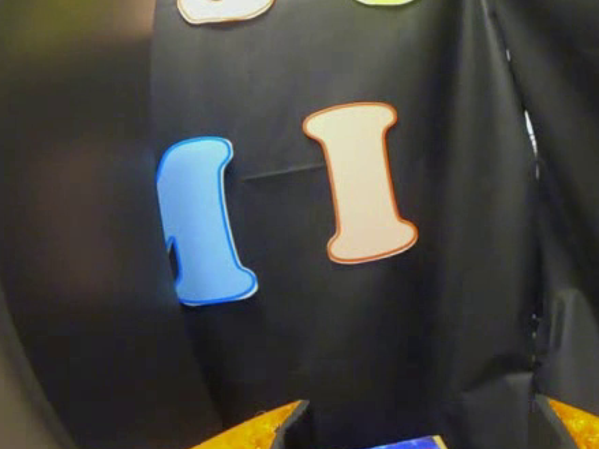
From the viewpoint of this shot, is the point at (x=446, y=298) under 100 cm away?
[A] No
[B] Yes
[B]
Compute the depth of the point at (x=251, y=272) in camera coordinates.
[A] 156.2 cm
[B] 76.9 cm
[B]
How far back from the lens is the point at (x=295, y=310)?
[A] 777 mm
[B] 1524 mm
[A]
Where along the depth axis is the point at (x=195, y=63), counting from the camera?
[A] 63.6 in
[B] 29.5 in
[B]
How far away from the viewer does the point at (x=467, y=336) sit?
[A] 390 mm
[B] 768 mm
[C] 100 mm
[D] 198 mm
[B]
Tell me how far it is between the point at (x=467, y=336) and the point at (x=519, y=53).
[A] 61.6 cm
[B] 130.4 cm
[A]
